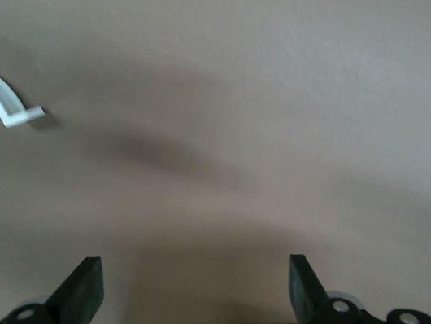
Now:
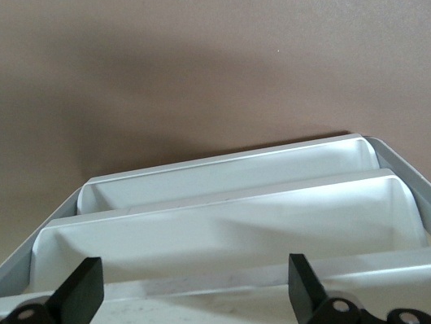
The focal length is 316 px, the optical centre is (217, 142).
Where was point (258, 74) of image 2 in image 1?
[277, 279]
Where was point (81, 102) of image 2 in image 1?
[134, 282]
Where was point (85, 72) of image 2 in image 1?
[144, 263]
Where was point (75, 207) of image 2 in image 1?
out of view
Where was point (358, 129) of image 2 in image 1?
hidden
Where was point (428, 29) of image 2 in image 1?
[397, 265]
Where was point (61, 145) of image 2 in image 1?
[107, 311]
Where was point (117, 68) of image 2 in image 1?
[170, 263]
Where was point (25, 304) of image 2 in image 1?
on the gripper
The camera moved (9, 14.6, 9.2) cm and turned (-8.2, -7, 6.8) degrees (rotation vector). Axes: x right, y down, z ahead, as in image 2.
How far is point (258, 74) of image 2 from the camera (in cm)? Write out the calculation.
Same point in image 1: (277, 279)
Lens distortion: small
Without the rotation = (277, 279) rotated by (8.2, 7, -6.8) degrees = (327, 222)
Shift in y = 222 − 74 = 148 px
Pixels from centre = 222 − 142 = 80 px
Depth = (focal length × move down − pixels from centre × move ahead) / shift = (316 × 14.6 − 80 × 9.2) / 148 = (4613.6 − 736) / 148 = 3877.6 / 148 = 26.2 cm
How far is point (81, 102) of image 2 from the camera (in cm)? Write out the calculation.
Same point in image 1: (134, 282)
Lens distortion: small
Without the rotation = (134, 282) rotated by (8.2, 7, -6.8) degrees = (191, 234)
Shift in y = 234 − 102 = 132 px
Pixels from centre = 234 − 142 = 92 px
Depth = (focal length × move down − pixels from centre × move ahead) / shift = (316 × 14.6 − 92 × 9.2) / 132 = (4613.6 − 846.4) / 132 = 3767.2 / 132 = 28.5 cm
